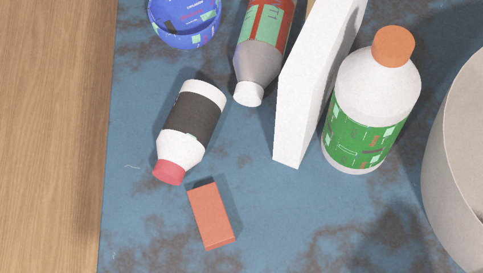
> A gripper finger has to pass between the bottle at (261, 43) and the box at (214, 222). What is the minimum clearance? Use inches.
3.6 in
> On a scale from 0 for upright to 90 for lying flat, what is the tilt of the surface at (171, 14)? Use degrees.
90 deg
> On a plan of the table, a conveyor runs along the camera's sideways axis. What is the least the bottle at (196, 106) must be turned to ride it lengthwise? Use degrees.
70 deg
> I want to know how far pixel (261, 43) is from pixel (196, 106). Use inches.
3.8 in
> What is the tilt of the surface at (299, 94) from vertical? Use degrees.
0 deg
